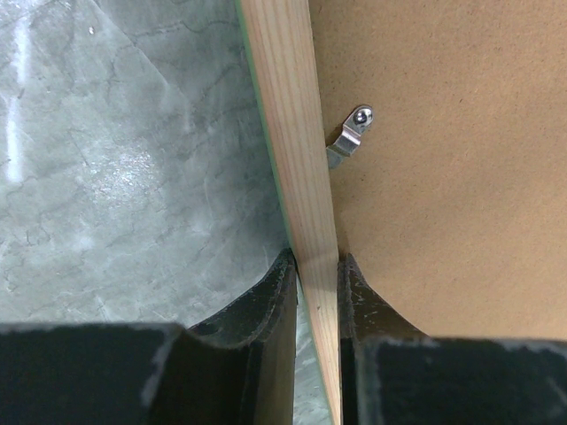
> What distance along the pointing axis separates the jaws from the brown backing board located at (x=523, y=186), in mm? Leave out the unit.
29
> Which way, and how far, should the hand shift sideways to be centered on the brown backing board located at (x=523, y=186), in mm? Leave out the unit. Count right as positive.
83
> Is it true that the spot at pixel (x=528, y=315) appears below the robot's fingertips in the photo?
yes
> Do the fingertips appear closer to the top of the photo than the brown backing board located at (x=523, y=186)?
no
